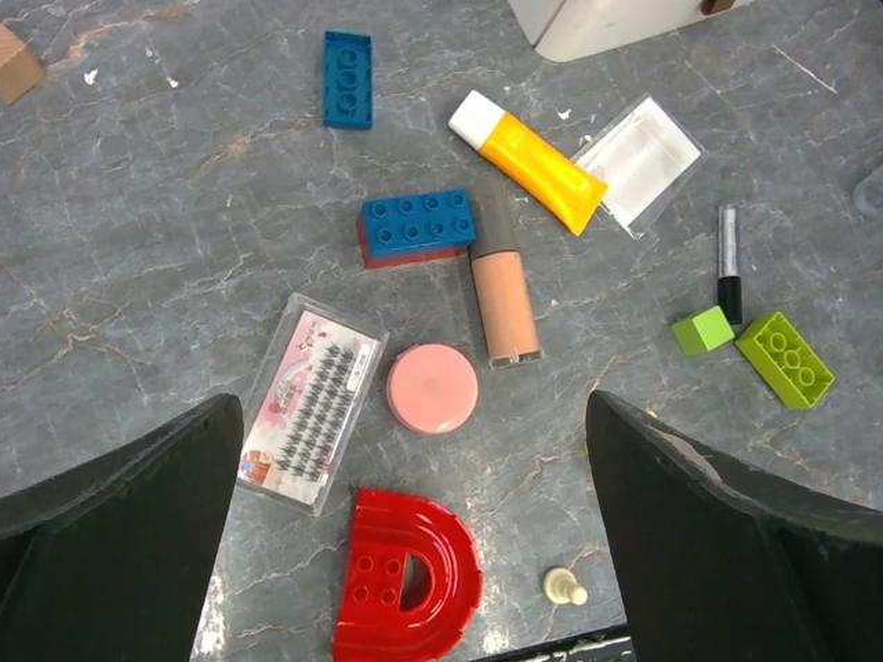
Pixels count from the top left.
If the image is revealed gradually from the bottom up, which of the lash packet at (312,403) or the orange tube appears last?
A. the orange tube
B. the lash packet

A

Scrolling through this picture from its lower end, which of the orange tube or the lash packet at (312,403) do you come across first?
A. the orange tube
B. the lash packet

B

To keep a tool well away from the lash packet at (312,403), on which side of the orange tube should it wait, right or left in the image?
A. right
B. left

A

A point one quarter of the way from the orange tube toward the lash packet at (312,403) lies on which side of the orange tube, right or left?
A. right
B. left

B

